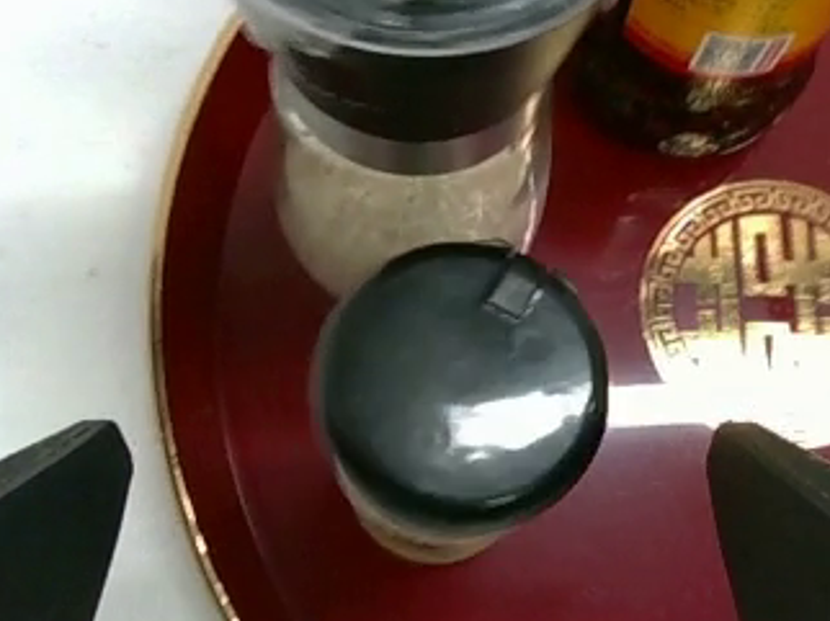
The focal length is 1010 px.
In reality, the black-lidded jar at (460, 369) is 4.0 centimetres wide.
